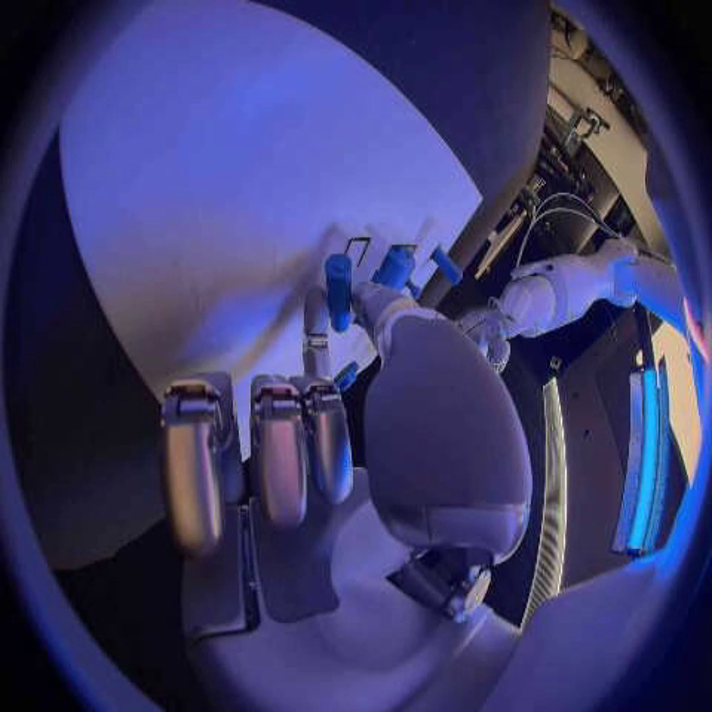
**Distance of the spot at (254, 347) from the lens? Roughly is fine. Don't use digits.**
thirteen centimetres

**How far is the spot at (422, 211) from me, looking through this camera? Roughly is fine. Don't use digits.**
fifteen centimetres

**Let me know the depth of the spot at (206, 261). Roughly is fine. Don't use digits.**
seven centimetres

